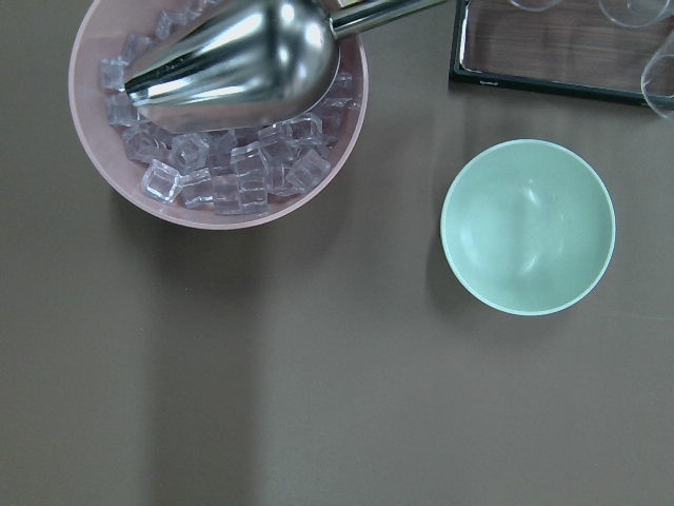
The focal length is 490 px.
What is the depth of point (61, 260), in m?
0.411
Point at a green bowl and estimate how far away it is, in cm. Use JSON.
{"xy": [528, 224], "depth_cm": 42.2}
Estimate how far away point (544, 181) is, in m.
0.408
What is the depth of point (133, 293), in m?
0.413
